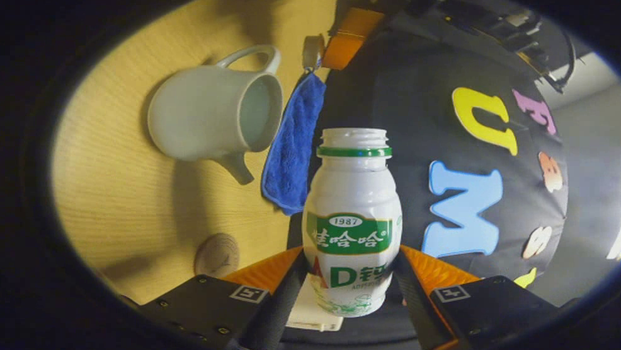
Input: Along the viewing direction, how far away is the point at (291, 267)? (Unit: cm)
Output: Depth: 11.0 cm.
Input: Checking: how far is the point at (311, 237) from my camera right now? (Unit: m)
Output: The depth is 0.107 m.
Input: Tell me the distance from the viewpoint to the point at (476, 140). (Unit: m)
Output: Close to 0.450 m.
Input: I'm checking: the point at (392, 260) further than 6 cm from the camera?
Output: yep
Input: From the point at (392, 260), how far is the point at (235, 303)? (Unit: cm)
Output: Roughly 10.0 cm in a straight line.
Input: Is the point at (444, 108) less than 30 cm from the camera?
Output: nope
